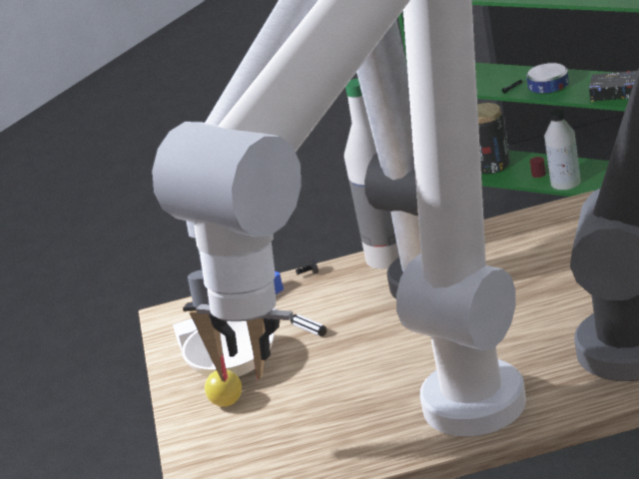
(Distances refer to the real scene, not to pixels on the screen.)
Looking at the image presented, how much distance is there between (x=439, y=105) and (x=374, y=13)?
19.0cm

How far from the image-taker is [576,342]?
6.495ft

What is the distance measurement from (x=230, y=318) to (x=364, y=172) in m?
0.735

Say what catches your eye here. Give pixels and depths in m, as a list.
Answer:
- ball (223, 390): 2.037 m

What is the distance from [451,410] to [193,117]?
3231 millimetres

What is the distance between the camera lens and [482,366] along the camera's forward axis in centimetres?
188.3

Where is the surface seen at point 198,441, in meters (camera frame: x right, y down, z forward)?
(-0.164, 0.273, 2.008)

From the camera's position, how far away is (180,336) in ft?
7.201

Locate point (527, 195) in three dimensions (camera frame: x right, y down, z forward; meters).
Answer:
(0.571, -0.122, 4.078)

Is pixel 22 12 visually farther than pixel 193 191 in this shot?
Yes

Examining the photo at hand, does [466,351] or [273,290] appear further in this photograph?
[466,351]

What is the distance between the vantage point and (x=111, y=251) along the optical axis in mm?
4266

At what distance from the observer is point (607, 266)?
1.867 meters

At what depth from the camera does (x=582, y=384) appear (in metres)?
1.951

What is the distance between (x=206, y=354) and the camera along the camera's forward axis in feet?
7.130

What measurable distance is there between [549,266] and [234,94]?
0.627 metres

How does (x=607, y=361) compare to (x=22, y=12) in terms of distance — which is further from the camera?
(x=22, y=12)

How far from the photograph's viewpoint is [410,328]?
1891 mm
